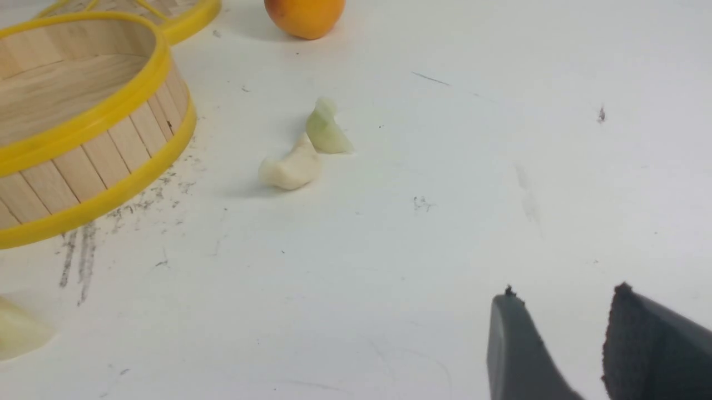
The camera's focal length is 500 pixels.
What's the depth to the surface at column 89, row 105 in cm? Leave out the unit.
39.7
For this image, is the surface at column 569, row 239 less than 10 centimeters away from the camera? (Y/N)
N.
How far do you reckon the surface at column 411, row 310 is from the surface at column 89, row 105 in cm? Leave out the unit.
30.6
Estimate the distance that separates the surface at column 158, row 301 and the surface at column 499, row 275. Measure in cm. Leave out the unit.
19.1
Please tell me the depth of the surface at column 69, row 130 as seen from the camera. Measure in cm. Leave out the unit.
31.2
How much more distant than the surface at column 499, row 275 is the surface at column 390, row 193 in cm? Leave out the unit.
5.7
In the actual world, the surface at column 390, row 193 is how far from the surface at column 569, row 239 in cm? Leave out the unit.
11.2
From the camera, how far is the surface at column 411, row 310 in cm? Leave out the unit.
26.4
